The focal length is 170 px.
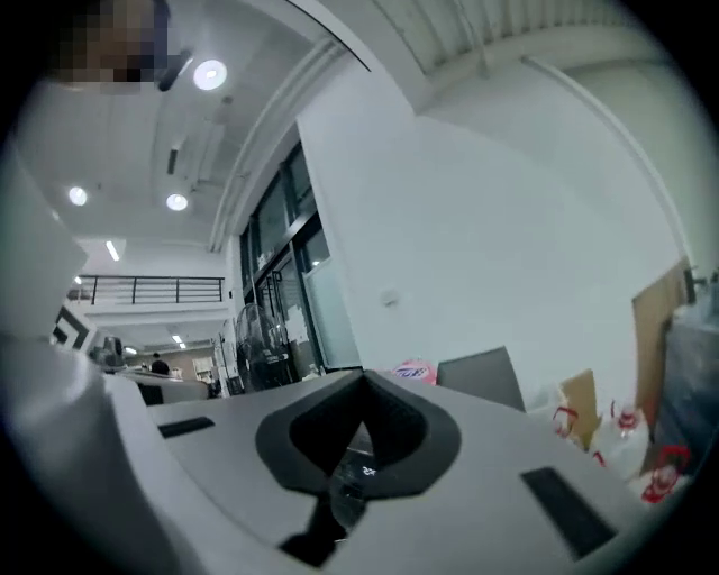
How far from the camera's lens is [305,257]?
2354mm

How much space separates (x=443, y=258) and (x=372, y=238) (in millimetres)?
510

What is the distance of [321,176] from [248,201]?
9.933 feet

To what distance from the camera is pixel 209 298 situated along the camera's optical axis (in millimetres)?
4052

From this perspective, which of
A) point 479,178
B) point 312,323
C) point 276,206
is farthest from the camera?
point 276,206

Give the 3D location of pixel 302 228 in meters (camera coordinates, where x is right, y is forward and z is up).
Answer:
(-0.799, 2.152, 0.807)

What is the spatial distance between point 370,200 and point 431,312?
90.1 cm

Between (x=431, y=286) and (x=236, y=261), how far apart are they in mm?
4863

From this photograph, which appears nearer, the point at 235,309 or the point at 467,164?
the point at 467,164

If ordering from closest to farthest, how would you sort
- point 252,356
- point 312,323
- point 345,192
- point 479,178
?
point 479,178 → point 252,356 → point 345,192 → point 312,323

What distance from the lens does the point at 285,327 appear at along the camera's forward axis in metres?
2.54

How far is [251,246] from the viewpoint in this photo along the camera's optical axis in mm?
3457

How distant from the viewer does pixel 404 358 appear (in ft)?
3.36

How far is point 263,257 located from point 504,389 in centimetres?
341.5

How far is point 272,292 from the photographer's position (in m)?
2.73

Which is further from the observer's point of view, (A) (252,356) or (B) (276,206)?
(B) (276,206)

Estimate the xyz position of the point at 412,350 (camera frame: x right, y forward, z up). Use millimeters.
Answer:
(314, 992, -388)

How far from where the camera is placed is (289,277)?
98.50 inches

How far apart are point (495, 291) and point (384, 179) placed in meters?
1.03

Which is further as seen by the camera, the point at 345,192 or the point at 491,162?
the point at 345,192

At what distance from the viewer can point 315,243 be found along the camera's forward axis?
224.1cm

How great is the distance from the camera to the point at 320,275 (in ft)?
6.74

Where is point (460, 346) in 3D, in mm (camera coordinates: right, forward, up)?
(536, 830, -318)
